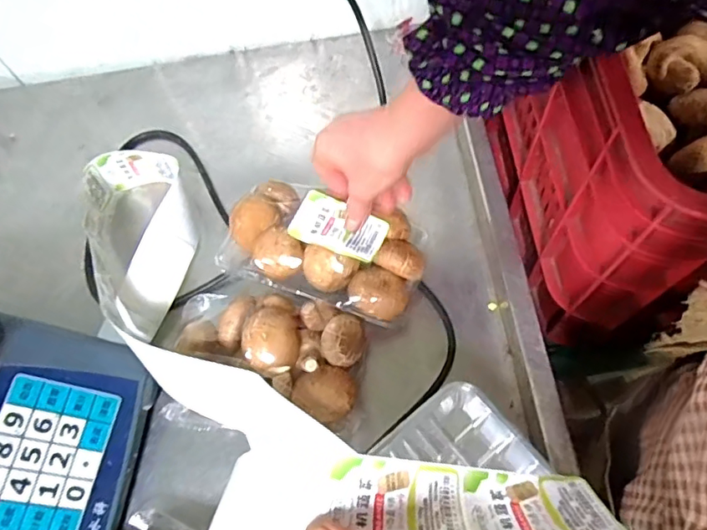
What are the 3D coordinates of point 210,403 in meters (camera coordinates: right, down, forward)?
(-0.118, 0.114, 0.444)

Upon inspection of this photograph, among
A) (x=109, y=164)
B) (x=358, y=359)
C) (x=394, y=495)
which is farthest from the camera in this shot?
(x=109, y=164)

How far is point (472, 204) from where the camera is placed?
541 mm

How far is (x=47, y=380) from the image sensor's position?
16.80 inches

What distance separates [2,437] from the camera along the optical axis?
403mm

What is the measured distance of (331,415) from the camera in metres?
0.43

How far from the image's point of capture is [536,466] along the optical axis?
0.38 metres

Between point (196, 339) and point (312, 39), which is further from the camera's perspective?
point (312, 39)

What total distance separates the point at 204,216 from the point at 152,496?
0.881 ft

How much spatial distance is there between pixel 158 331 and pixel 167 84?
306 mm

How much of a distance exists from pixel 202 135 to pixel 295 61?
0.461 feet

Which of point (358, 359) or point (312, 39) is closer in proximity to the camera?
point (358, 359)

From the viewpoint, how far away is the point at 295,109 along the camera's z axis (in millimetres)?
600

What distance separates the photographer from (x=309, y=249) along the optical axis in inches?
18.35

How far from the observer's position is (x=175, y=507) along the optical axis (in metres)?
0.46

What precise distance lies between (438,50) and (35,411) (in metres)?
0.40

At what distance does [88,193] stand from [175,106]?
0.15 meters

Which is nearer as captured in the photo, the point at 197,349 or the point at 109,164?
the point at 197,349

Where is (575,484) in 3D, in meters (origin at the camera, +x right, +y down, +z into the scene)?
(0.130, 0.128, 0.315)

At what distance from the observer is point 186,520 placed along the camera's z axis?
0.45 meters

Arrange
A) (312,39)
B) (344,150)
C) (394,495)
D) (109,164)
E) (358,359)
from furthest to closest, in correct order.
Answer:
(312,39) → (109,164) → (358,359) → (344,150) → (394,495)

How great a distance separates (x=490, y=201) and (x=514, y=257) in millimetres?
69

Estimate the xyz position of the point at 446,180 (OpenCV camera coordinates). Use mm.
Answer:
(96, -86, 554)
